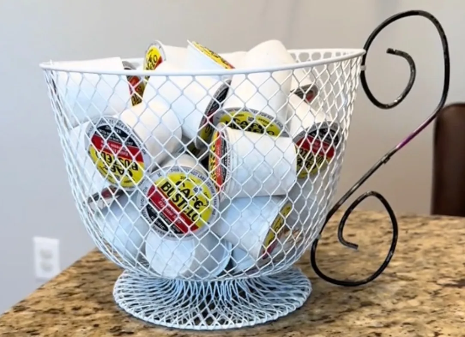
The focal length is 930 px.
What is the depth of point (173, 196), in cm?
61.4
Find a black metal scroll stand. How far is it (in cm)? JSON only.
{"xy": [388, 153], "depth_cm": 71.9}
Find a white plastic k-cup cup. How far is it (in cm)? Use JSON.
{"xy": [133, 142], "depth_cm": 61.4}
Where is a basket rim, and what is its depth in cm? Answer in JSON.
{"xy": [213, 71], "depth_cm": 58.5}
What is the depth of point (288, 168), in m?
0.627
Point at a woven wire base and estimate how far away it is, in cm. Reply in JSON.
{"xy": [212, 299], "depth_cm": 67.3}
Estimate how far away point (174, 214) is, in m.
0.616
